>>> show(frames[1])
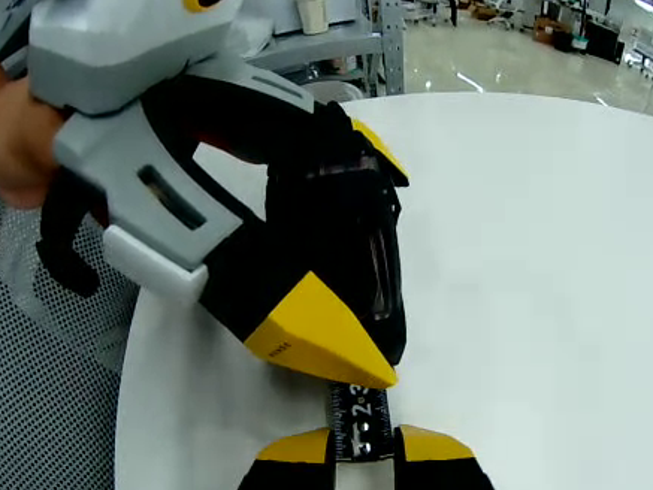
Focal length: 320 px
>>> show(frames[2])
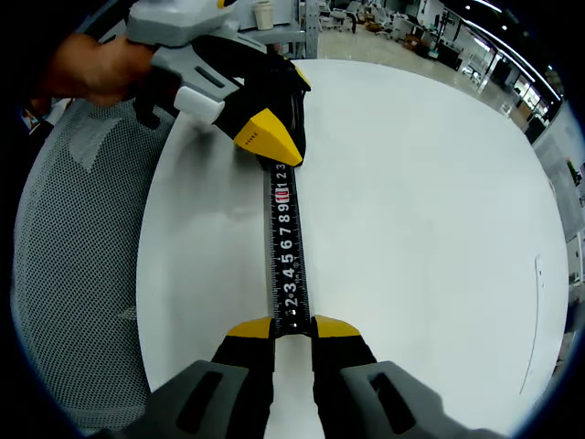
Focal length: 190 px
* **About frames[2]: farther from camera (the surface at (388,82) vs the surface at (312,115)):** The surface at (388,82).
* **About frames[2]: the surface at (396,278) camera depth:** 13.8 centimeters.
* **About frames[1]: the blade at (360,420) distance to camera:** 10.7 centimeters.
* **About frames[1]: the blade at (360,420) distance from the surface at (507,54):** 360.4 centimeters.
